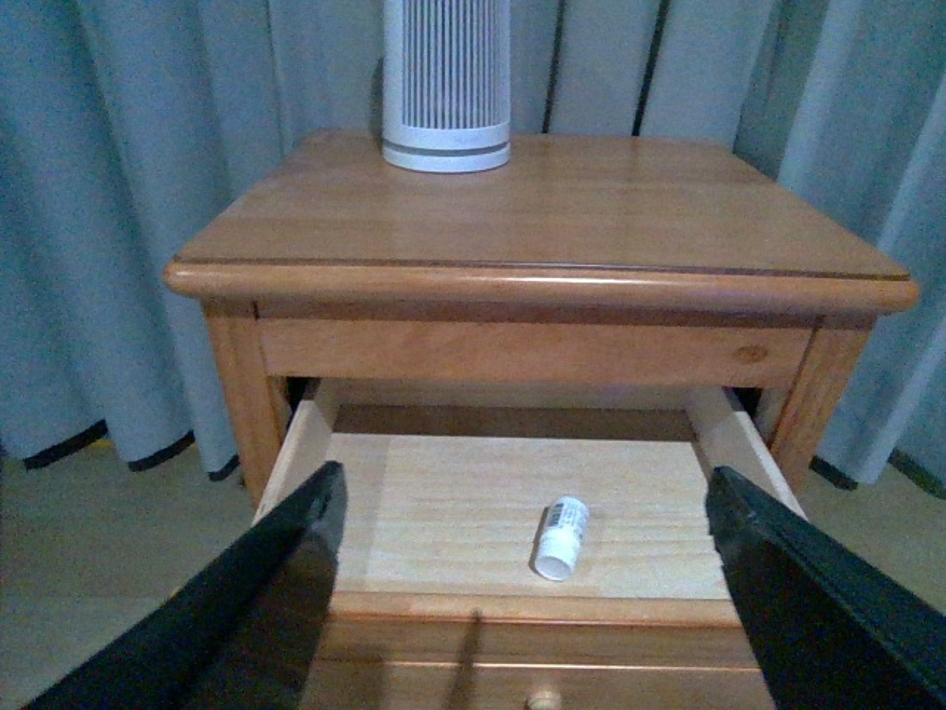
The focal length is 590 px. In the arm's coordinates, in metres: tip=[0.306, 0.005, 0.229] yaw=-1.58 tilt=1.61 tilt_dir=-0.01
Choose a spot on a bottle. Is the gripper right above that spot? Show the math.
Bottle: at (560, 536)
Where the gripper would land: below the image
Offset right in the image ~ 0.063 m
Offset up in the image ~ 0.234 m
Image right, in the arm's axes = (cos(yaw), sin(yaw)) = (cos(-1.58), sin(-1.58)) = (-0.009, -1.000)
Image up, in the arm's axes = (-sin(yaw), cos(yaw)) = (1.000, -0.009)
Move = offset right * image right + offset up * image up = 0.063 * (-0.009, -1.000) + 0.234 * (1.000, -0.009) = (0.233, -0.065) m
Goal = tip + move = (0.306, 0.005) + (0.233, -0.065) = (0.539, -0.060) m
Distance to move = sqrt(0.233**2 + (-0.065)**2) = 0.242 m
Lined up (within 0.02 m)? 0.242 >= 0.02, so no
